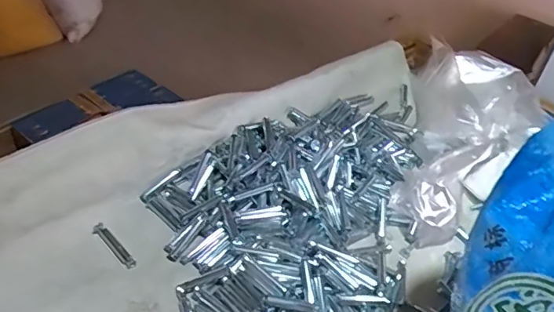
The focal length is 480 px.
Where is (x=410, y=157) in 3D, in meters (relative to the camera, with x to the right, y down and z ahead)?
(0.176, 0.003, 0.635)

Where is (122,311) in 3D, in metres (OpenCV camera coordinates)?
(-0.143, 0.145, 0.449)

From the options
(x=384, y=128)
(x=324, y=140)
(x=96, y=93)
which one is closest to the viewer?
(x=324, y=140)

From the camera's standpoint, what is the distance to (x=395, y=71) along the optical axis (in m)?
0.785

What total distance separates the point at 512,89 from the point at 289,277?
0.446 meters

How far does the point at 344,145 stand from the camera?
61.1 cm

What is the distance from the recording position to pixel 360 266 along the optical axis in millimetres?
505

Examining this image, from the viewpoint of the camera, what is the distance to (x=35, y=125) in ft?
2.545

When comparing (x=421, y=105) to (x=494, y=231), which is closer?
(x=494, y=231)

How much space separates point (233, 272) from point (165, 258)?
0.247 feet

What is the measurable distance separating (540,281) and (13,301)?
0.426 metres

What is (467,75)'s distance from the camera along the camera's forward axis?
2.396ft

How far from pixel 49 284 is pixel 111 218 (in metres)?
0.091

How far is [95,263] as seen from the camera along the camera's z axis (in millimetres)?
477

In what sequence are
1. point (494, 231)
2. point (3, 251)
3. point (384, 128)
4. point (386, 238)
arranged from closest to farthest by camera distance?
point (494, 231), point (3, 251), point (386, 238), point (384, 128)

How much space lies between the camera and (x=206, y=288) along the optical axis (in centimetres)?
47.3

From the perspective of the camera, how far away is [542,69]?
2.587 ft

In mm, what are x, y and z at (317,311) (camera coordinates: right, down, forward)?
(38, 147, 456)

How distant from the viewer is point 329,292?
1.600 ft

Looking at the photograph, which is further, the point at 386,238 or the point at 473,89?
the point at 473,89

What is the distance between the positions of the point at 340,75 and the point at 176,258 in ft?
1.245

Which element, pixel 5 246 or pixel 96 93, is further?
pixel 96 93
